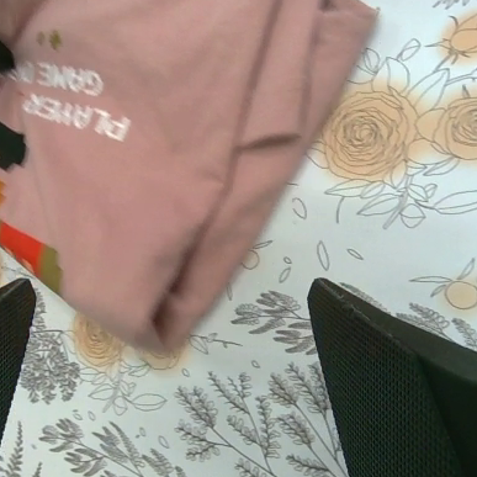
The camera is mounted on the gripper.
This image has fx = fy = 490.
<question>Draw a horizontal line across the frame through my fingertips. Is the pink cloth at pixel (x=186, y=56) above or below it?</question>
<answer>above</answer>
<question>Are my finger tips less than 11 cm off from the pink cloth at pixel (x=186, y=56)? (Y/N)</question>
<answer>N</answer>
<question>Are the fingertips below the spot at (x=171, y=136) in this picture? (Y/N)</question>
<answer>Y</answer>
